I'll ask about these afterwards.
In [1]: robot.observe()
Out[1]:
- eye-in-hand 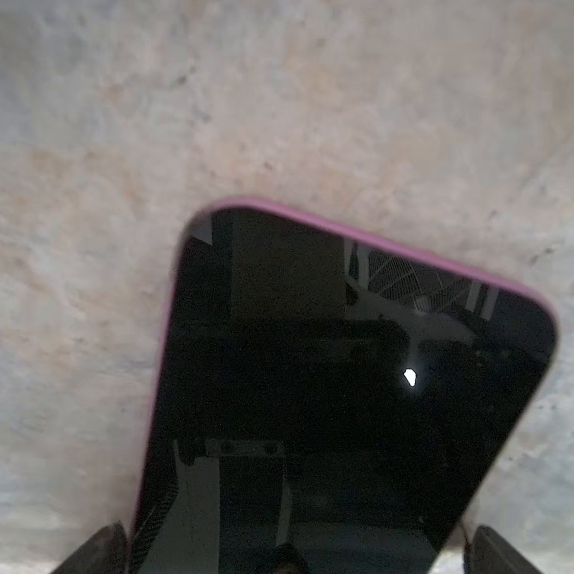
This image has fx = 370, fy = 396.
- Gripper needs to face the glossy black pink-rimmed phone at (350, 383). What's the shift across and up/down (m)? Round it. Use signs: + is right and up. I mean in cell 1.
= [0.01, 0.04]
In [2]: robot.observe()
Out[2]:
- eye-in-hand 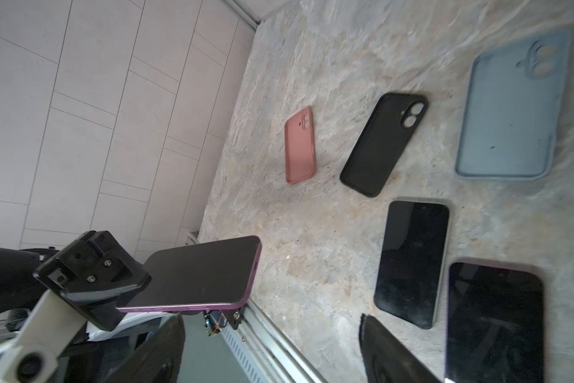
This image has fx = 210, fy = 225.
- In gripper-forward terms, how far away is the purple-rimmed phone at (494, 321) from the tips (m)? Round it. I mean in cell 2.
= 0.08
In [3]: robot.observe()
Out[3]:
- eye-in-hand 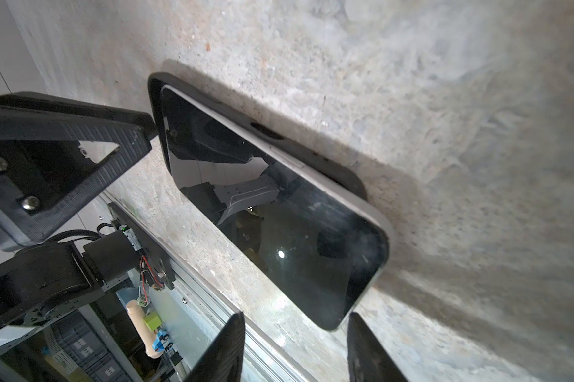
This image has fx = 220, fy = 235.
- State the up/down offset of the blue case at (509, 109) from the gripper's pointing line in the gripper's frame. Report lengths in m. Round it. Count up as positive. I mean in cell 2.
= 0.07
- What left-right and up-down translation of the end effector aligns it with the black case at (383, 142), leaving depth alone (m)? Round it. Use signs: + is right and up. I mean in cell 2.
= [0.19, 0.02]
